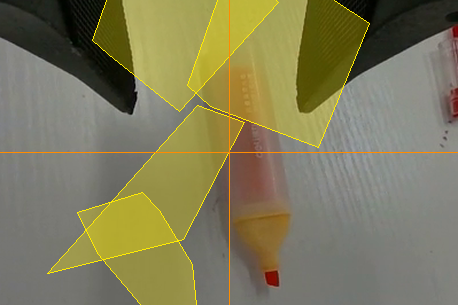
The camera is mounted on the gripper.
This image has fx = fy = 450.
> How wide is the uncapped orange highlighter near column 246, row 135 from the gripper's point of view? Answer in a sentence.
That'd be about 2.5 cm.
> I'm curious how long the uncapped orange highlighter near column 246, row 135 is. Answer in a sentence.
I'd guess 10.6 cm.
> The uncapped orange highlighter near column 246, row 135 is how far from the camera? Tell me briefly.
18.7 cm, roughly.
